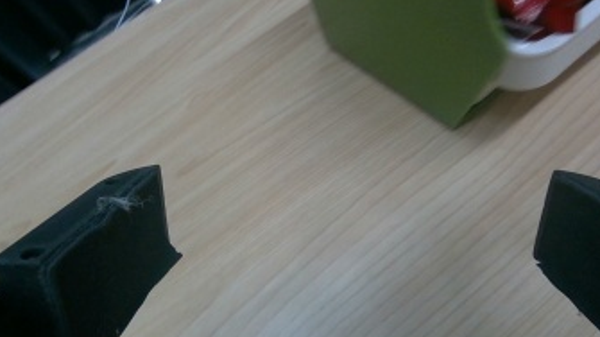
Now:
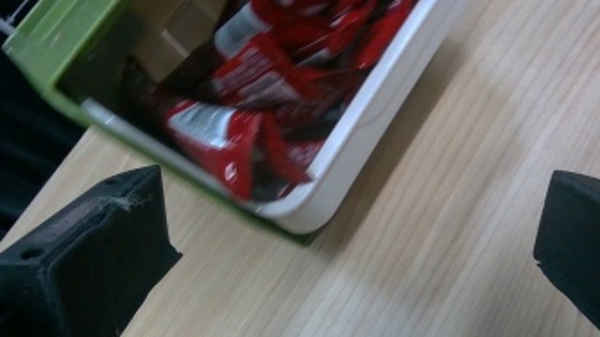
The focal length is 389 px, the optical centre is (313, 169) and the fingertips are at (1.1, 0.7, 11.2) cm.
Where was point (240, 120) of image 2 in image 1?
out of view
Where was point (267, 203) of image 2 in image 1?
[515, 40]
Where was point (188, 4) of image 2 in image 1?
out of view
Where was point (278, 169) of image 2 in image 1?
[548, 7]
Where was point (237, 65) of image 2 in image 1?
out of view
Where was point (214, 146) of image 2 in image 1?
out of view
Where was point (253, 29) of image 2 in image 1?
out of view
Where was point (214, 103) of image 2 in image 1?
out of view
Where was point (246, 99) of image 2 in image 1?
out of view
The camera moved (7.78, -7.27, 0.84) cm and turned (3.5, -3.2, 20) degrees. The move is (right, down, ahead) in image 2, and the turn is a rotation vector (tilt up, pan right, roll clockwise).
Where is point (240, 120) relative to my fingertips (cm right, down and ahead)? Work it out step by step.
Match in image 1: out of view, so can't triangulate
Depth ≈ 11.8 cm
Right of the camera = (x − centre x) × depth / focal length = (240 − 313) × 11.8 / 389 = -2.2 cm
Down from the camera = (y − centre y) × depth / focal length = (120 − 169) × 11.8 / 389 = -1.5 cm
Offset = (right, down, depth) − fingertips = (-2.2, -1.5, 11.8) − (1.1, 0.7, 11.2) = (-3.3, -2.2, 0.6) cm
Between the fingers? no
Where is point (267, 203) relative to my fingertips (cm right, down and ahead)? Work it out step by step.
Match in image 1: (515, 40)
Lens distortion: small
Without the rotation = (515, 40) rotated by (-3.5, 3.2, -20) degrees = (485, -2)
Disparity in x = 485 − 267 = 218 px
Pixels from centre = 485 − 313 = 172 px
Depth = (focal length × move right − pixels from centre × move ahead) / disparity = (389 × 7.78 − 172 × 0.84) / 218 = (3026.42 − 144.48) / 218 = 2881.94 / 218 = 13.2 cm
Right of the camera = (x − centre x) × depth / focal length = (267 − 313) × 13.2 / 389 = -1.6 cm
Down from the camera = (y − centre y) × depth / focal length = (203 − 169) × 13.2 / 389 = 1.2 cm
Offset = (right, down, depth) − fingertips = (-1.6, 1.2, 13.2) − (1.1, 0.7, 11.2) = (-2.7, 0.5, 2.0) cm
Between the fingers? no
